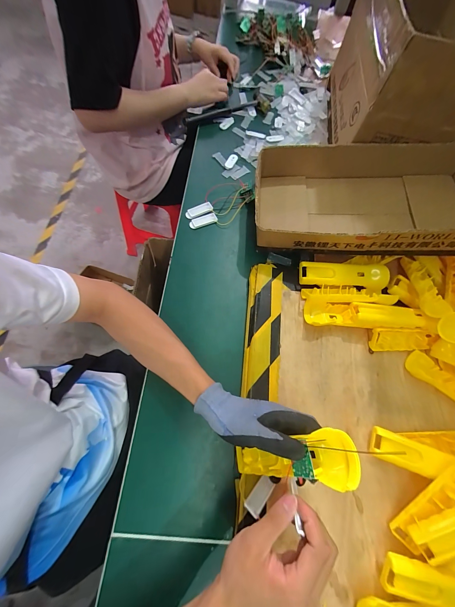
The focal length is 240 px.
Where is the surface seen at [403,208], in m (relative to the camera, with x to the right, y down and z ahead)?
(0.359, -0.193, 0.500)

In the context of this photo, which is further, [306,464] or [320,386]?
[320,386]

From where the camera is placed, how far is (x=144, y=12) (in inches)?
17.49

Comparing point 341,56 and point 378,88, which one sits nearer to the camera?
point 378,88

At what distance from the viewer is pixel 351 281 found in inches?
18.09

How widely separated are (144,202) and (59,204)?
82.8cm

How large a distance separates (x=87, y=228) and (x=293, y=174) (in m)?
1.142

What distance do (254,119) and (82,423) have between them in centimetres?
79.7

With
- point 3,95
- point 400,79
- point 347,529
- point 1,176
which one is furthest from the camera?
point 3,95

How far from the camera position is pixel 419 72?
40.8 cm

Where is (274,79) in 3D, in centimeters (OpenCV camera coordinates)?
(13.8, -66.2, 72.3)

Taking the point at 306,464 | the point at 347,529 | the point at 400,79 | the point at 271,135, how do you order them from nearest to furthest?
1. the point at 306,464
2. the point at 347,529
3. the point at 400,79
4. the point at 271,135

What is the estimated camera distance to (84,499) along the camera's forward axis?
395 mm

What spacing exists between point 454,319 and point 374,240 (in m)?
0.171

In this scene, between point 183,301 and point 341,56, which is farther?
point 341,56

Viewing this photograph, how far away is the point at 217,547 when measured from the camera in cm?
32.3

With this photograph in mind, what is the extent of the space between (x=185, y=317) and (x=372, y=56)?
2.080 ft

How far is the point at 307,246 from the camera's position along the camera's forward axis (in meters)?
0.449

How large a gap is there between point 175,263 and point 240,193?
0.725 feet

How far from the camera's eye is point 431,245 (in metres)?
0.423

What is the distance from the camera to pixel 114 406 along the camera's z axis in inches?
18.14

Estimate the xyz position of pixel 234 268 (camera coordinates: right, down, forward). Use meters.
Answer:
(0.013, -0.069, 0.480)

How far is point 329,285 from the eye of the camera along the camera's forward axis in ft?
1.495
